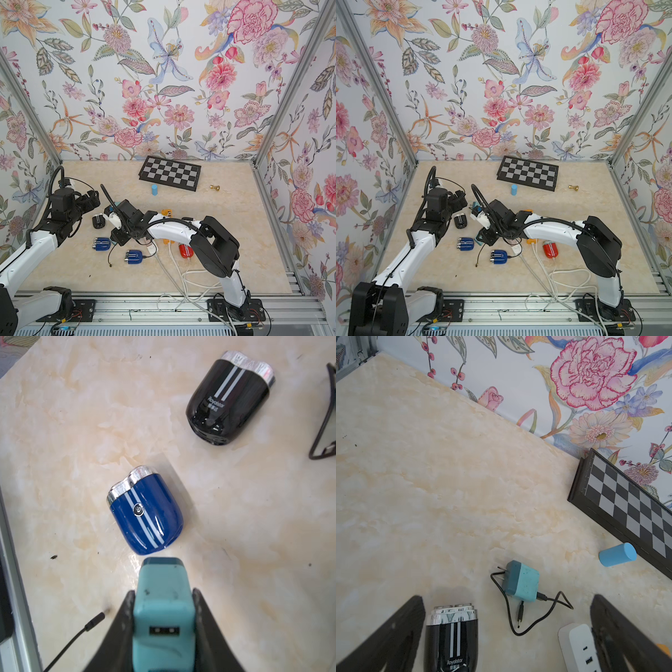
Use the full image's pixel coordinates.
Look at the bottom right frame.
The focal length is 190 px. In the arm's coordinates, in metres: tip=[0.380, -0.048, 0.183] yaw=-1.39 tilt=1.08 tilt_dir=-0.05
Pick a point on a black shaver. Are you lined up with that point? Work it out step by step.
Black shaver: at (450, 638)
Going straight down, the gripper lands at: (457, 617)
Error right in the picture ≈ -0.004 m
Error up in the picture ≈ -0.018 m
Picture right, in the arm's axes = (cos(yaw), sin(yaw)) = (cos(-1.39), sin(-1.39)) = (0.180, -0.984)
Picture up, in the arm's axes = (-sin(yaw), cos(yaw)) = (0.984, 0.180)
Move = error right × picture right + error up × picture up = -0.004 × (0.180, -0.984) + (-0.018) × (0.984, 0.180) = (-0.018, 0.001) m
Target = tip + move = (0.380, -0.048) + (-0.018, 0.001) = (0.362, -0.047) m
Distance to move = √((-0.018)² + 0.001²) = 0.018 m
Lined up (within 0.02 m)? 0.018 < 0.02, so yes
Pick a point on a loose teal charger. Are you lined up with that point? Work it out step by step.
Loose teal charger: at (521, 581)
Going straight down, the gripper lands at: (457, 617)
Error right in the picture ≈ 0.081 m
Error up in the picture ≈ 0.042 m
Picture right, in the arm's axes = (cos(yaw), sin(yaw)) = (cos(-1.39), sin(-1.39)) = (0.180, -0.984)
Picture up, in the arm's axes = (-sin(yaw), cos(yaw)) = (0.984, 0.180)
Move = error right × picture right + error up × picture up = 0.081 × (0.180, -0.984) + 0.042 × (0.984, 0.180) = (0.056, -0.072) m
Target = tip + move = (0.380, -0.048) + (0.056, -0.072) = (0.436, -0.120) m
Distance to move = √(0.056² + (-0.072)²) = 0.091 m
Lined up (within 0.02 m)? 0.091 ≥ 0.02, so no
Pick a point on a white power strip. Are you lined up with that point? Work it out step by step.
White power strip: at (576, 643)
Going straight down, the gripper lands at: (457, 617)
Error right in the picture ≈ 0.165 m
Error up in the picture ≈ -0.025 m
Picture right, in the arm's axes = (cos(yaw), sin(yaw)) = (cos(-1.39), sin(-1.39)) = (0.180, -0.984)
Picture up, in the arm's axes = (-sin(yaw), cos(yaw)) = (0.984, 0.180)
Move = error right × picture right + error up × picture up = 0.165 × (0.180, -0.984) + (-0.025) × (0.984, 0.180) = (0.005, -0.167) m
Target = tip + move = (0.380, -0.048) + (0.005, -0.167) = (0.385, -0.215) m
Distance to move = √(0.005² + (-0.167)²) = 0.167 m
Lined up (within 0.02 m)? 0.167 ≥ 0.02, so no
